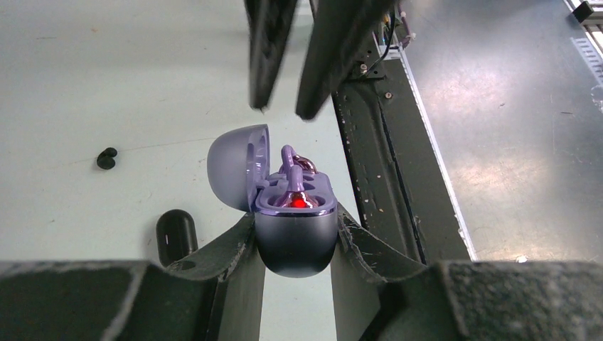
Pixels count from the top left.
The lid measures 22 millimetres across.
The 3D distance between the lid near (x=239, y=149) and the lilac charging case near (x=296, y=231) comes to 30 millimetres.
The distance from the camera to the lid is 95 millimetres.
